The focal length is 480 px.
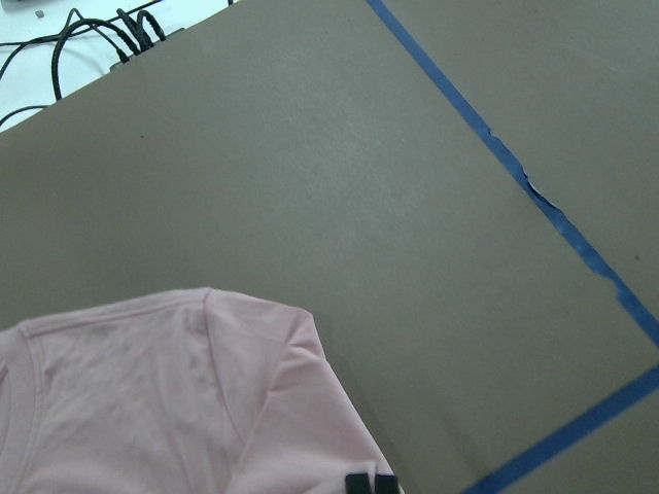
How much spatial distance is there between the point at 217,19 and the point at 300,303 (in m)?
0.26

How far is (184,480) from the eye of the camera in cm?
27.2

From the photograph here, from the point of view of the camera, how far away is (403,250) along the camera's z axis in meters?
0.31

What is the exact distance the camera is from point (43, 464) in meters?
0.29

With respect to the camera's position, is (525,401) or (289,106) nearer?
(525,401)

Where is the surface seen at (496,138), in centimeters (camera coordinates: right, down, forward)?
(11.4, -7.4, 32.6)

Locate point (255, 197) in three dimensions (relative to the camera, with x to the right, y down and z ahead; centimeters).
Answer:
(-5.3, -3.4, 33.8)

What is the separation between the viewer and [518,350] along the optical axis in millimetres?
274

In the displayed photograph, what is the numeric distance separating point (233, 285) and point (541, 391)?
19.6 centimetres

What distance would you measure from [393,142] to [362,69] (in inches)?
2.77

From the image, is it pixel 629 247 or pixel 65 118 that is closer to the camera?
pixel 629 247

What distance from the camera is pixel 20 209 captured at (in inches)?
14.30

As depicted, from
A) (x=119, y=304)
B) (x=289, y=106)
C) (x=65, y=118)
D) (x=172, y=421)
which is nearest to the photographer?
(x=172, y=421)

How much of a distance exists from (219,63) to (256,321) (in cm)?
22.2

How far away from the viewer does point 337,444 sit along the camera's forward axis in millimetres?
256

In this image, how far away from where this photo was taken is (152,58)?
0.40 m

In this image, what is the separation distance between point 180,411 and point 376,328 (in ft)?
0.41

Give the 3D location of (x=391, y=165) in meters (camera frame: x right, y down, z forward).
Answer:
(0.042, -0.056, 0.331)

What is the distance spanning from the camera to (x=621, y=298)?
0.28m

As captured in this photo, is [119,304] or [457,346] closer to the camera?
[457,346]

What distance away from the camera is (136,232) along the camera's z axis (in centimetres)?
34.1

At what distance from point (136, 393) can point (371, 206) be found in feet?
0.63

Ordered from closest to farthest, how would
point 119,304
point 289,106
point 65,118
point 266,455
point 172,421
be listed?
point 266,455, point 172,421, point 119,304, point 289,106, point 65,118
